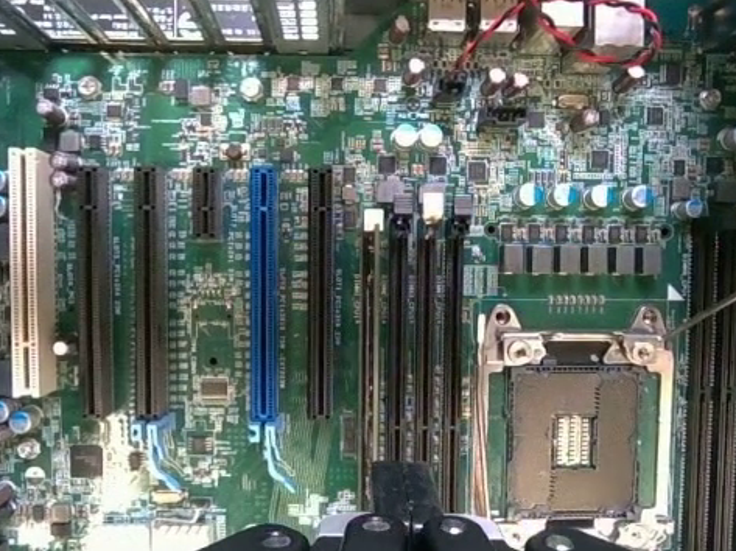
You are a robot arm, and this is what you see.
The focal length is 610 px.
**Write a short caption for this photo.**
A robot gripper is positioned over a green computer circuit board with several slots and an open processor socket.

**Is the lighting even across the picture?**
No, some areas are overexposed.

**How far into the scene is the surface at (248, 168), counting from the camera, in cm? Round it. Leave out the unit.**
22

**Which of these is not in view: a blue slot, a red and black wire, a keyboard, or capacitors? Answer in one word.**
Keyboard

